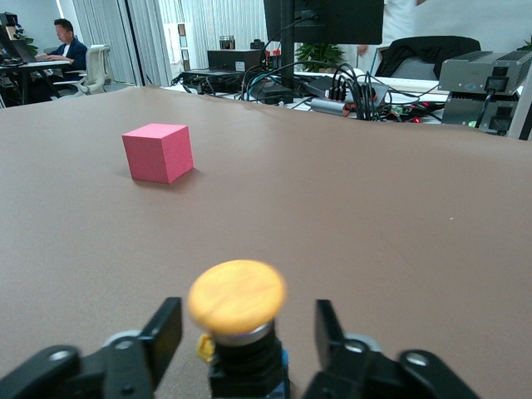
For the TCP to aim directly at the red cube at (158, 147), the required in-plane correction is 12.0 centimeters left and 10.8 centimeters up.
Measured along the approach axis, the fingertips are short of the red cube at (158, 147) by 22.5 centimeters.
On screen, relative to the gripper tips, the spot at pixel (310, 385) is lower.
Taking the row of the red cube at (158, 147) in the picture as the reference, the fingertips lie below it.
